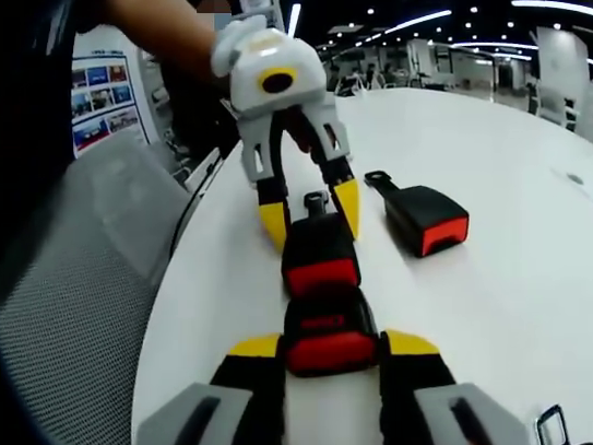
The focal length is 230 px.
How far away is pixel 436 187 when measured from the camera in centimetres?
22.6

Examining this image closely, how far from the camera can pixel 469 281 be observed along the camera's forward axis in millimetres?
123

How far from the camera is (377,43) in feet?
14.288

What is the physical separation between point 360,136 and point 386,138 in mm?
62

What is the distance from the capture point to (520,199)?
16.4 centimetres

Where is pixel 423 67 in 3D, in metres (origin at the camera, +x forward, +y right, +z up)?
(4.092, 2.987, 3.959)

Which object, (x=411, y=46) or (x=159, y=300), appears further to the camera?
(x=411, y=46)

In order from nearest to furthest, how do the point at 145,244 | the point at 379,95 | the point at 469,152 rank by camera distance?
the point at 145,244 → the point at 469,152 → the point at 379,95

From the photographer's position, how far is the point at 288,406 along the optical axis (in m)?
0.097

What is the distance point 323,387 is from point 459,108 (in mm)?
879

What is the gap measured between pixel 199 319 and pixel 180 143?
3.905ft

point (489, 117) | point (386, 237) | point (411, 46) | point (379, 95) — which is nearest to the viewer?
point (386, 237)

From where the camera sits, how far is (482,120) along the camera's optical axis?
0.434 metres

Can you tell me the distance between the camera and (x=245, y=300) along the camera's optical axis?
6.76 inches

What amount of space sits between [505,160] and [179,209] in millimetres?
523

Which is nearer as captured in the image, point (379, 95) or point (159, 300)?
point (159, 300)

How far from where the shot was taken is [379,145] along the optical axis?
377mm

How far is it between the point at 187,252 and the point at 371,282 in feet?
0.693

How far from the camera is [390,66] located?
446.3 centimetres

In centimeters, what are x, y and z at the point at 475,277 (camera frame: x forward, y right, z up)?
(12.3, 12.6, -3.9)

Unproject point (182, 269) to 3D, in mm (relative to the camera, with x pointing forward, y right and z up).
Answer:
(228, -127, -50)

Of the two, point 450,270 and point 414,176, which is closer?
point 450,270

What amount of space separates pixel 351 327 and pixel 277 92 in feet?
0.552
